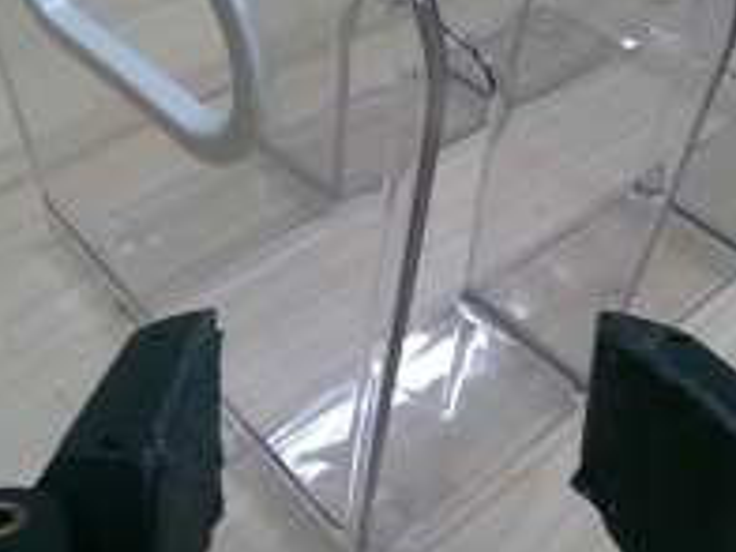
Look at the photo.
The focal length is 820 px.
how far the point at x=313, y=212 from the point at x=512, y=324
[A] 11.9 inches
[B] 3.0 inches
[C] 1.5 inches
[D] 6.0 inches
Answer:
[B]
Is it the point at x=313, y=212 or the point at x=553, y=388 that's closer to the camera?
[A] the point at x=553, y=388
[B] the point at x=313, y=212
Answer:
[A]
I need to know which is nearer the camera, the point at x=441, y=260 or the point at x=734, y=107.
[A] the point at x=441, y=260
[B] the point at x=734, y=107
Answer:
[A]
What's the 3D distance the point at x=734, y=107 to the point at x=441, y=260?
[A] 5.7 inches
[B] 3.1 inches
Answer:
[A]
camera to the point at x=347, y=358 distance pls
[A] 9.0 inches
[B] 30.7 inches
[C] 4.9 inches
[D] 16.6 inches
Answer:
[A]
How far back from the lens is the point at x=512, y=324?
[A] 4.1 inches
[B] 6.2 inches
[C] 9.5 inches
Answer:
[C]
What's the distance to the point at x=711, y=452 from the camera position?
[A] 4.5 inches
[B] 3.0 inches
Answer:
[B]
